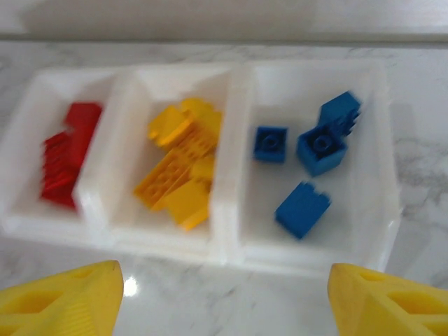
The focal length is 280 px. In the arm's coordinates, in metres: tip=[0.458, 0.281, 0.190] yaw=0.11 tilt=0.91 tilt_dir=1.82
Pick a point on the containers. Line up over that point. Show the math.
Containers: at (231, 246)
Going straight down, the gripper lands at: (261, 297)
Gap right in the picture: about -0.019 m
Gap up in the picture: about 0.035 m
Picture right, in the arm's axes = (cos(yaw), sin(yaw)) = (cos(0.11), sin(0.11)) = (0.994, 0.110)
Picture up, in the arm's axes = (-sin(yaw), cos(yaw)) = (-0.110, 0.994)
Move = gap right * picture right + gap up * picture up = -0.019 * (0.994, 0.110) + 0.035 * (-0.110, 0.994) = (-0.023, 0.033) m
New position = tip + move = (0.458, 0.281) + (-0.023, 0.033) = (0.435, 0.314) m
Distance to move = sqrt((-0.023)^2 + 0.033^2) = 0.040 m
Lined up before the move (within 0.02 m)? 0.040 >= 0.02, so no
